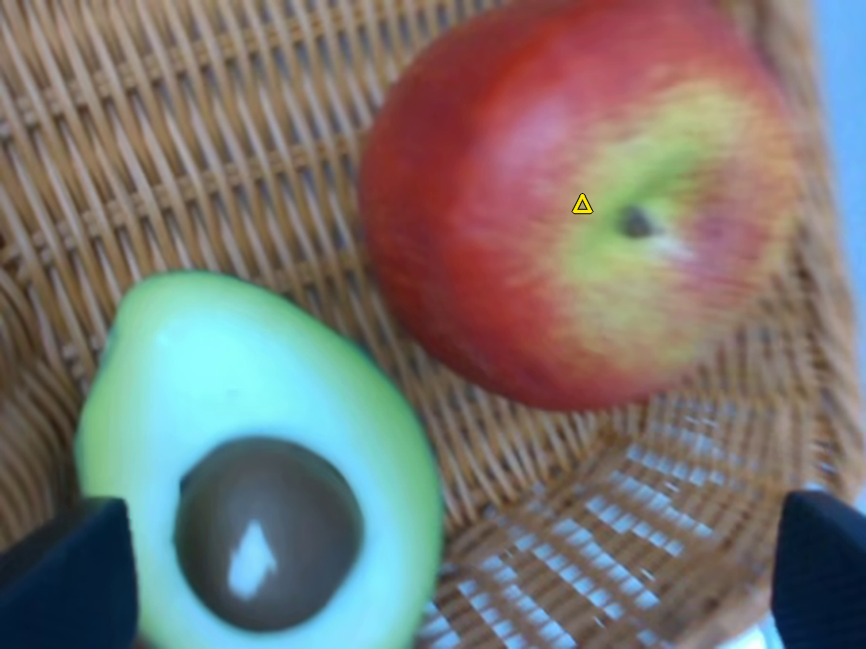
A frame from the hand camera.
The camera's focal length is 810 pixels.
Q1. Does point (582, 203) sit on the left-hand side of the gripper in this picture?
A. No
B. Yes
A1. A

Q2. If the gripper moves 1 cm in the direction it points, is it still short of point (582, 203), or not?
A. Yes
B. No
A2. A

